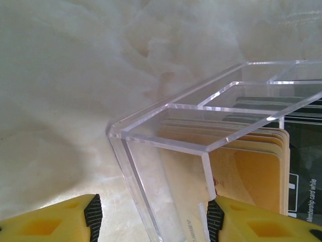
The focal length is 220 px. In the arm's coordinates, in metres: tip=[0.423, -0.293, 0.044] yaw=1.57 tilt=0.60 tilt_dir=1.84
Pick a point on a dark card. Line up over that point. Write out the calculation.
Dark card: pixel (313, 157)
Spot straight below the gripper: (127, 179)
Offset right in the picture ≈ 0.059 m
Offset up in the picture ≈ 0.021 m
Picture right, in the arm's axes = (cos(yaw), sin(yaw)) = (cos(1.57), sin(1.57)) = (0.001, 1.000)
Picture up, in the arm's axes = (-sin(yaw), cos(yaw)) = (-1.000, 0.001)
Move = offset right · picture right + offset up · picture up = 0.059 · (0.001, 1.000) + 0.021 · (-1.000, 0.001) = (-0.021, 0.059) m
New position = tip + move = (0.423, -0.293) + (-0.021, 0.059) = (0.402, -0.234) m
Length of the move = √((-0.021)² + 0.059²) = 0.063 m
Already lined up (within 0.02 m)? 0.063 ≥ 0.02, so no
